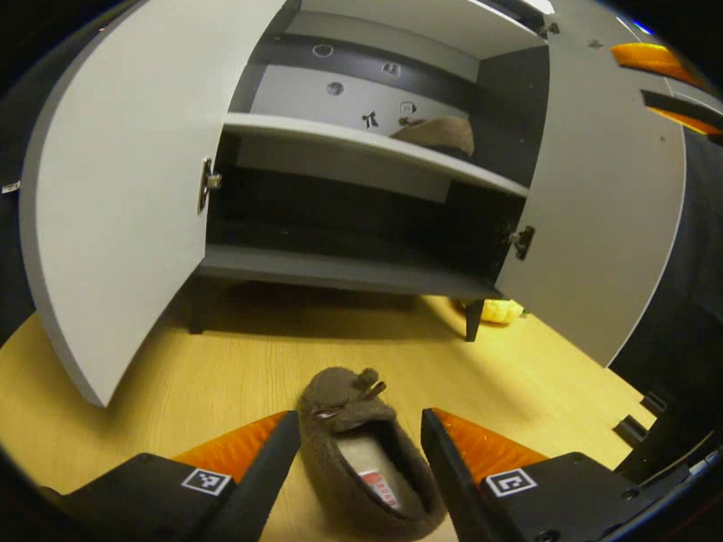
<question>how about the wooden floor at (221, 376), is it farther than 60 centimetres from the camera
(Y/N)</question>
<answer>N</answer>
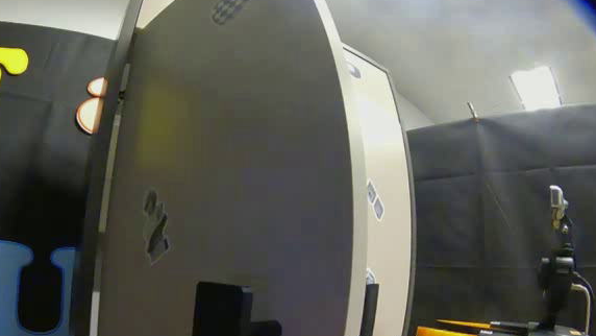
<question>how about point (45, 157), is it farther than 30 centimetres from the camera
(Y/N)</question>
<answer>Y</answer>
